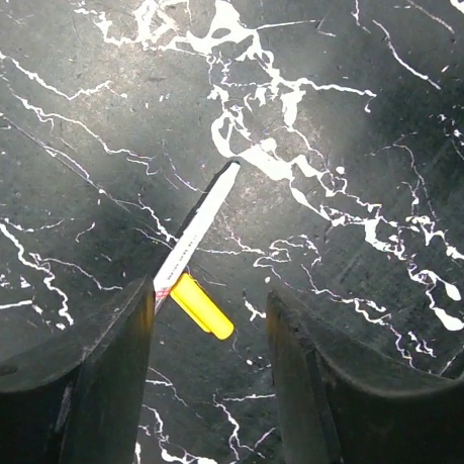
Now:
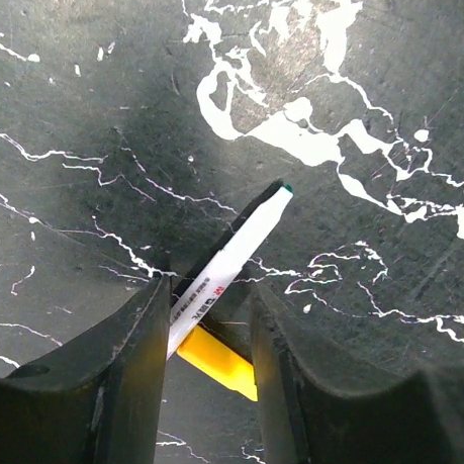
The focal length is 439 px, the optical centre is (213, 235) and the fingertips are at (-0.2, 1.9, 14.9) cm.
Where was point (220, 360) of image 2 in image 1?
[205, 305]
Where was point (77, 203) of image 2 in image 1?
[130, 184]
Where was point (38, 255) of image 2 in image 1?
[99, 215]
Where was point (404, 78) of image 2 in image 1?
[329, 135]
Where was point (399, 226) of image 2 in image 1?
[328, 228]
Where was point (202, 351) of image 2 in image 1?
[188, 296]
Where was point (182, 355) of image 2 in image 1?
[173, 296]
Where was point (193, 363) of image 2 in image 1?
[180, 305]
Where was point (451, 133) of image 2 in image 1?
[357, 171]
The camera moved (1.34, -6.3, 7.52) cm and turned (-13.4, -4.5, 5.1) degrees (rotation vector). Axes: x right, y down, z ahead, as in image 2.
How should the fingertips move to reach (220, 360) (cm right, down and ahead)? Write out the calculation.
Same point in image 1: (205, 305)
Lens distortion: small
Without the rotation = (205, 305) rotated by (13.4, 4.5, -5.1) degrees = (241, 201)
Parallax in y = 201 − 360 = -159 px
Pixels from centre = 201 − 235 = -34 px
Depth = (focal length × move down − pixels from centre × move ahead) / parallax = (439 × (-6.3) − (-34) × 7.52) / (-159) = (-2765.7 − (-255.68)) / (-159) = -2510.02 / (-159) = 15.8 cm
Right of the camera = (x − centre x) × depth / focal length = (220 − 213) × 15.8 / 439 = 0.3 cm
Down from the camera = (y − centre y) × depth / focal length = (360 − 235) × 15.8 / 439 = 4.5 cm
From the fingertips = (right, down, depth) − fingertips = (0.3, 4.5, 15.8) − (-0.2, 1.9, 14.9) = (0.5, 2.6, 0.9) cm
Would the fingertips close on that exact spot? no
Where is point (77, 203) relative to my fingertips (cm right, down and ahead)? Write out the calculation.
Same point in image 1: (130, 184)
Lens distortion: small
Without the rotation = (130, 184) rotated by (13.4, 4.5, -5.1) degrees = (153, 83)
Parallax in y = 83 − 203 = -120 px
Pixels from centre = 83 − 235 = -152 px
Depth = (focal length × move down − pixels from centre × move ahead) / parallax = (439 × (-6.3) − (-152) × 7.52) / (-120) = (-2765.7 − (-1143.04)) / (-120) = -1622.66 / (-120) = 13.5 cm
Right of the camera = (x − centre x) × depth / focal length = (77 − 213) × 13.5 / 439 = -4.2 cm
Down from the camera = (y − centre y) × depth / focal length = (203 − 235) × 13.5 / 439 = -1.0 cm
From the fingertips = (right, down, depth) − fingertips = (-4.2, -1.0, 13.5) − (-0.2, 1.9, 14.9) = (-4.0, -2.9, -1.4) cm
Would the fingertips close on that exact spot? no
